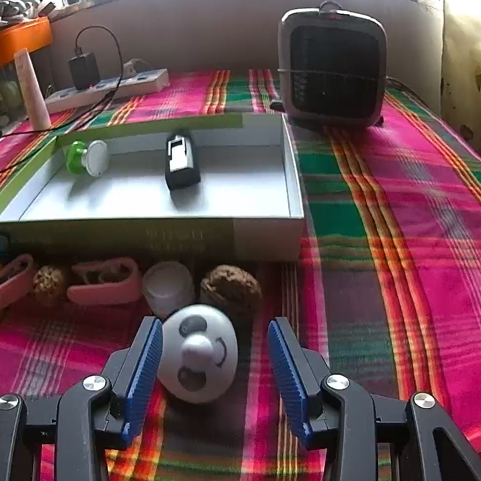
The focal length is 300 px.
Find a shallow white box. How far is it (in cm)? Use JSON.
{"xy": [264, 242], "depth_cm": 16.5}
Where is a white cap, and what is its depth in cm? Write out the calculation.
Pixel: (168, 293)
Edges: (145, 299), (192, 276)
Size in the image = sqrt((192 - 145)**2 + (299 - 276)**2) = 52 px
True size ~ 2.7 cm
Depth = focal length * true size / size in the image = 300 * 2.7 / 52 = 15.6 cm
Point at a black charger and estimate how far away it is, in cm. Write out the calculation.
Pixel: (181, 161)
Edges: (166, 162), (195, 156)
Size in the image = sqrt((195 - 166)**2 + (162 - 156)**2) = 30 px
True size ~ 2.4 cm
Depth = focal length * true size / size in the image = 300 * 2.4 / 30 = 24.0 cm
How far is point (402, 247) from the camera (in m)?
0.17
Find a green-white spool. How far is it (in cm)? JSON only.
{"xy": [90, 157], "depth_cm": 25.2}
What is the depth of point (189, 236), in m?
0.17
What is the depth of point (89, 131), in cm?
28.0
